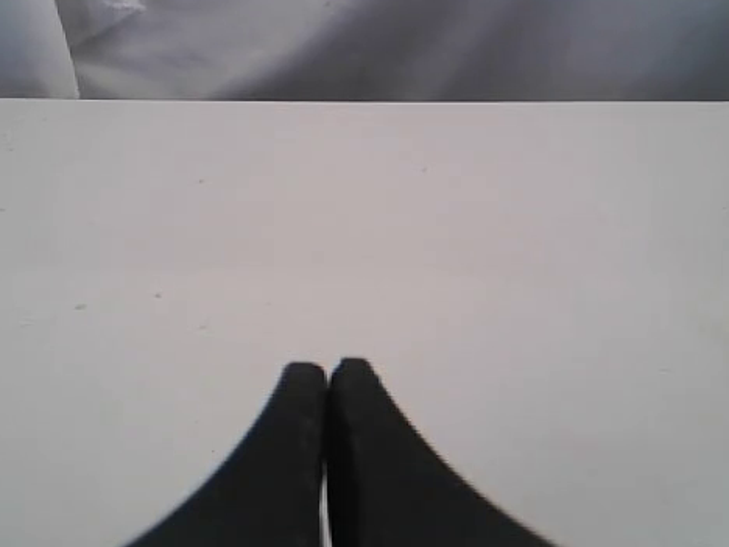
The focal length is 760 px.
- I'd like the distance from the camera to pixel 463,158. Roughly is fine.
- Approximately 23 in
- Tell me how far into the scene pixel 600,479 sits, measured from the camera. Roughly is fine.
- Approximately 13 in
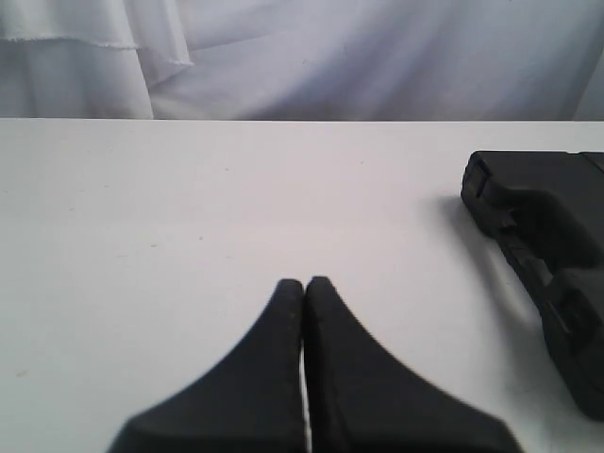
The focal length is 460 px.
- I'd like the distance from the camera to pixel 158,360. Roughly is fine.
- Approximately 13 in
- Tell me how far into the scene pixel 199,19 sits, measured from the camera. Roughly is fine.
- Approximately 32 in
